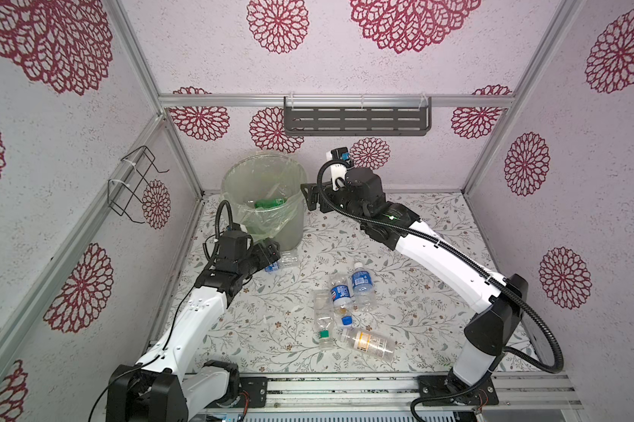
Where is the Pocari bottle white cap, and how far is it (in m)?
(363, 290), 0.878 m
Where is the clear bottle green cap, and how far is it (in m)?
(321, 300), 0.914 m
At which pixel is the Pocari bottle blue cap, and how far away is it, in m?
(340, 288), 0.888 m
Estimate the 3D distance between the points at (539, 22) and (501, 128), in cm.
32.3
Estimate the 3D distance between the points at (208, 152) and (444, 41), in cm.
88.9
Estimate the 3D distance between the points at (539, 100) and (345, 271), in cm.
82.3
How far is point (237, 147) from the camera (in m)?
1.109
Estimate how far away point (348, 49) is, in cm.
84.3
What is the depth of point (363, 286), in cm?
89.6
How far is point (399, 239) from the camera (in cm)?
52.5
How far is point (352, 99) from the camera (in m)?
0.928
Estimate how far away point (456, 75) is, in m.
0.903
